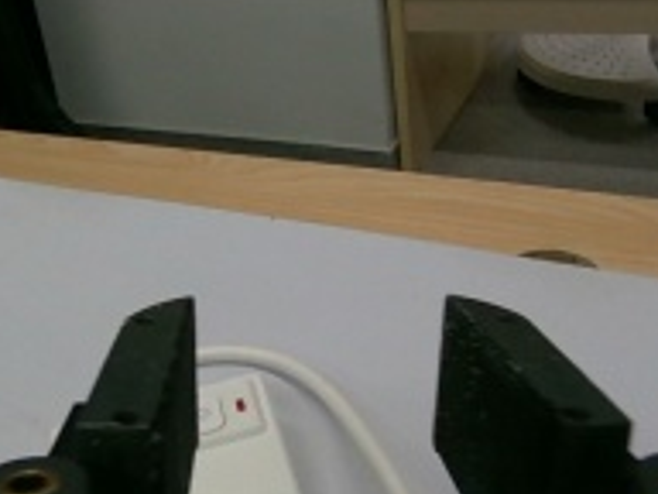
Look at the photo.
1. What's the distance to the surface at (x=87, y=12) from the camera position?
About 1703 mm
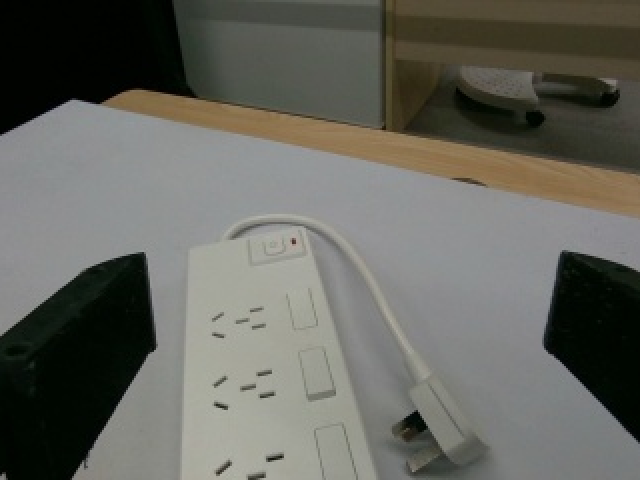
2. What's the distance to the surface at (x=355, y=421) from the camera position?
About 202 mm
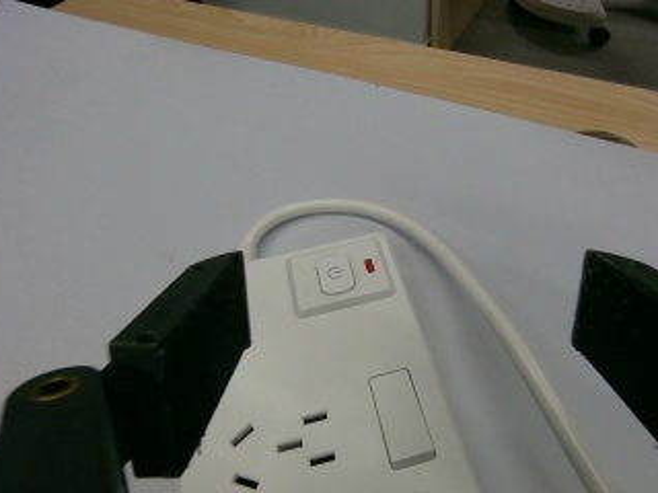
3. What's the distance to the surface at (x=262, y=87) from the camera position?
About 314 mm
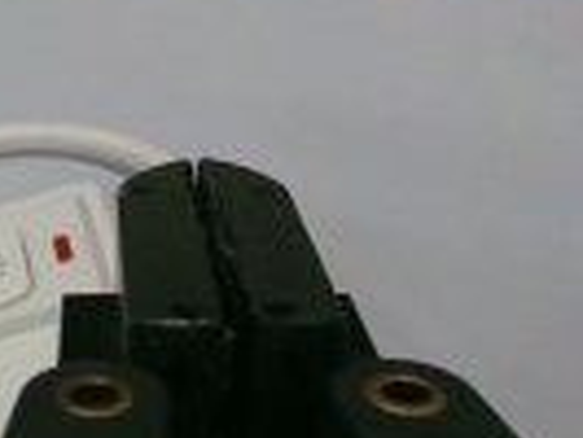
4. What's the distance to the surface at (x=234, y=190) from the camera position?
About 96 mm
